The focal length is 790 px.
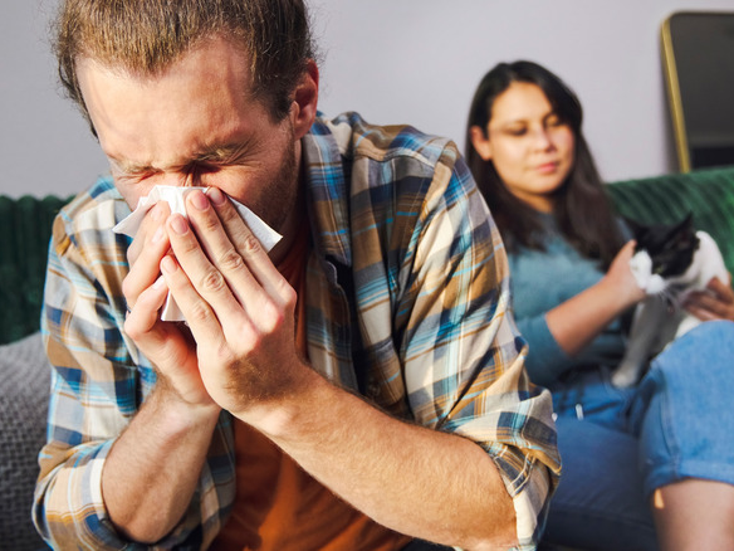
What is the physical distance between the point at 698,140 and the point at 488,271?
2047 millimetres

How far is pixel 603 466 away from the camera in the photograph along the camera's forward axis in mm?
1180

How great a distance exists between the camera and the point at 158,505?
83cm

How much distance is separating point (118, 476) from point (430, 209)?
1.43 feet

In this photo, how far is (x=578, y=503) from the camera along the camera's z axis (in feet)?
3.72

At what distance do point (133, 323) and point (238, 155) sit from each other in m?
0.18

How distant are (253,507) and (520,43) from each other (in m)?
1.82

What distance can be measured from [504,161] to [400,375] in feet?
2.61

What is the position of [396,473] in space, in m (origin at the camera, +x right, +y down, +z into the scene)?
(0.03, 0.19, 0.76)

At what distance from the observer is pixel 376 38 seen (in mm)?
2096

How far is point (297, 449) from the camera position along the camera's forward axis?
2.45ft

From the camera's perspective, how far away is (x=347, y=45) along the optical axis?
205cm

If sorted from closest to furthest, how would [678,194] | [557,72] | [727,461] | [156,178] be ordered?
[156,178]
[727,461]
[678,194]
[557,72]

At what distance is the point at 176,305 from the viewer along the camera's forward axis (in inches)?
28.5

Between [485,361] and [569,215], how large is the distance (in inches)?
32.6

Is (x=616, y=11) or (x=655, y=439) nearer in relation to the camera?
(x=655, y=439)

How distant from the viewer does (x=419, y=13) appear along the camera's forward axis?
85.8 inches

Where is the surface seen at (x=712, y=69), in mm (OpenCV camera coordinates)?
(1151, -686, 2657)

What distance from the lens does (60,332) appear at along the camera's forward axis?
2.96 feet

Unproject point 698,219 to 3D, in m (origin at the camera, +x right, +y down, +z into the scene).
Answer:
(0.86, -0.14, 2.06)

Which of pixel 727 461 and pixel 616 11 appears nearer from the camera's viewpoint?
pixel 727 461

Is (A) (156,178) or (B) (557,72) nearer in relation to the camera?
(A) (156,178)

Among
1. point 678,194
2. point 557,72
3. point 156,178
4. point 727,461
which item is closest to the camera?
point 156,178
